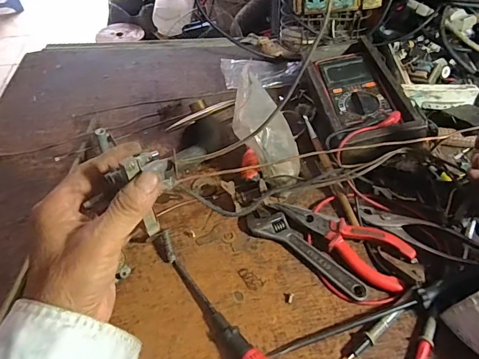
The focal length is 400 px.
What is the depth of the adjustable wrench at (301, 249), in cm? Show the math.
Edge pixels: (249, 215), (369, 294)
Actual span parallel to the image plane ≈ 14.7 cm
Span in the image = √((369 - 249)² + (294 - 215)²) = 144 px
Depth = focal length × actual span / span in the image = 400 × 14.7 / 144 = 40.8 cm
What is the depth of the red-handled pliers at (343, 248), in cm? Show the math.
Edge pixels: (273, 206), (403, 291)
Actual span parallel to the image plane ≈ 16.5 cm
Span in the image = √((403 - 273)² + (291 - 206)²) = 155 px
Depth = focal length × actual span / span in the image = 400 × 16.5 / 155 = 42.6 cm
